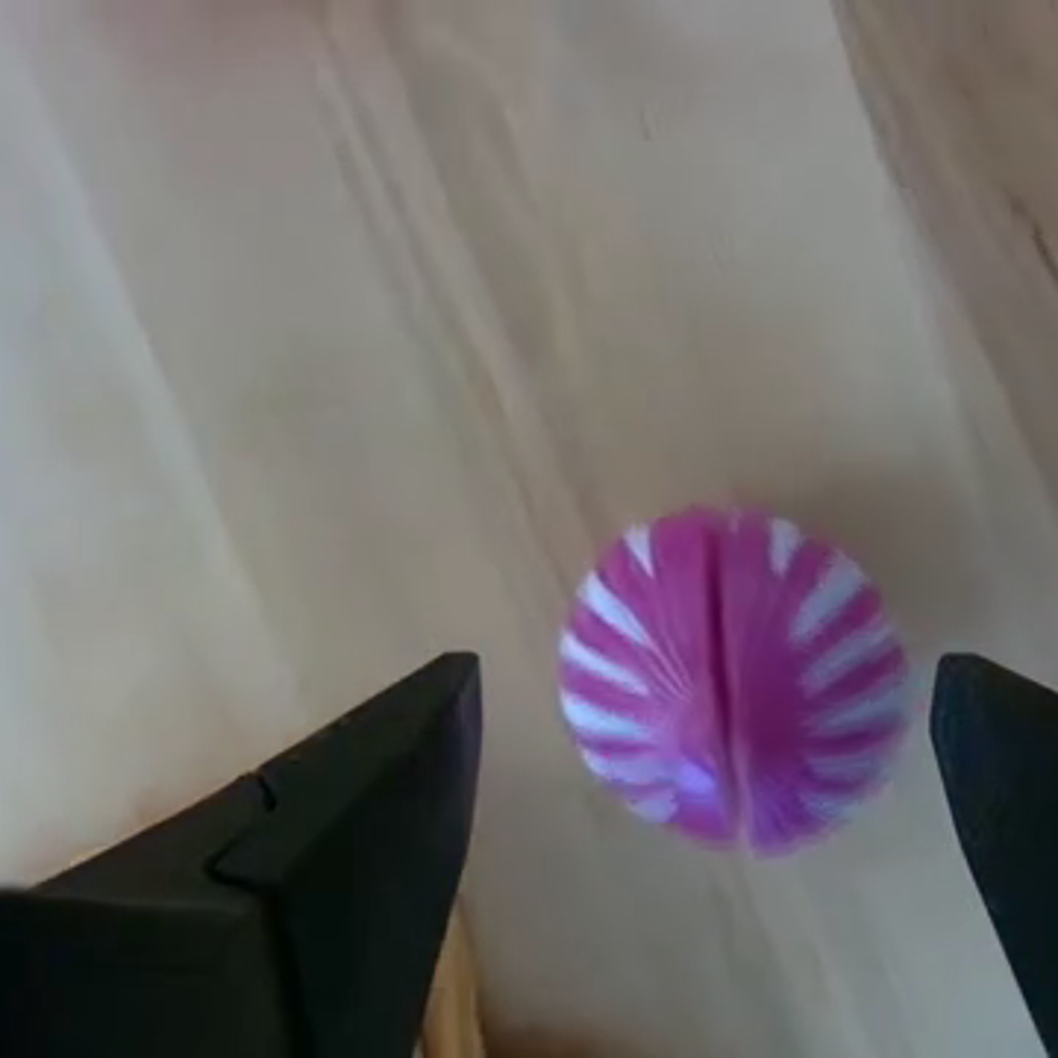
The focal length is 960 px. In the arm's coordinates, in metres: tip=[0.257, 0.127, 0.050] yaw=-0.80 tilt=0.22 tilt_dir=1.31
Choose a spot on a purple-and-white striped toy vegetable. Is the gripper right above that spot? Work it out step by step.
Purple-and-white striped toy vegetable: at (730, 677)
Going straight down, the gripper lands at: (734, 668)
Error right in the picture: about 0.000 m
Error up in the picture: about -0.001 m
Picture right, in the arm's axes = (cos(yaw), sin(yaw)) = (cos(-0.80), sin(-0.80)) = (0.697, -0.717)
Picture up, in the arm's axes = (-sin(yaw), cos(yaw)) = (0.717, 0.697)
Move = error right * picture right + error up * picture up = 0.000 * (0.697, -0.717) + (-0.001) * (0.717, 0.697) = (-0.001, -0.001) m
New position = tip + move = (0.257, 0.127) + (-0.001, -0.001) = (0.256, 0.126) m
Distance to move = sqrt((-0.001)^2 + (-0.001)^2) = 0.001 m
Lined up (within 0.02 m)? 0.001 < 0.02, so yes
